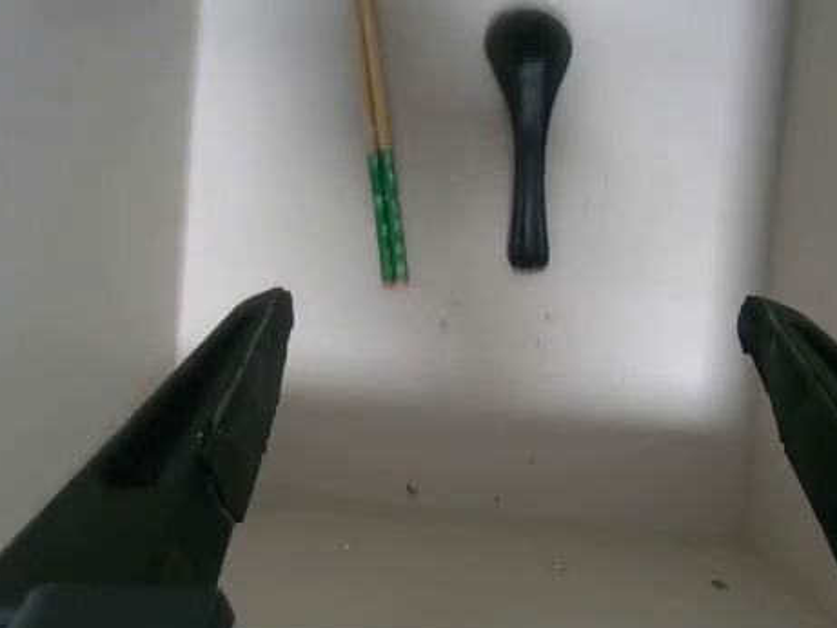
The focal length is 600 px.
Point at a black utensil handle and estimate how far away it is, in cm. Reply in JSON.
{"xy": [529, 111], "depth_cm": 32.2}
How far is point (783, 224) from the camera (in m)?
0.30
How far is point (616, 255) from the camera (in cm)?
33.5
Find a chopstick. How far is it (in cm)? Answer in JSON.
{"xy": [384, 180], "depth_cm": 33.6}
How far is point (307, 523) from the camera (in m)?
0.31
